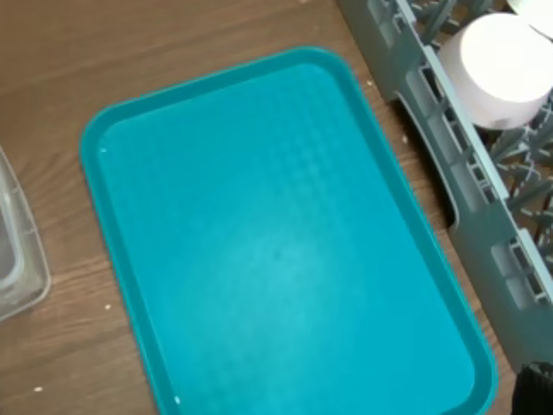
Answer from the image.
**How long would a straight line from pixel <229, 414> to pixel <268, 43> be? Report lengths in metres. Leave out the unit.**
0.394

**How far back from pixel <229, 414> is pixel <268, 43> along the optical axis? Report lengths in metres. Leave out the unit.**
0.124

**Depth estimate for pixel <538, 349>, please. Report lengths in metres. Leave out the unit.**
0.496

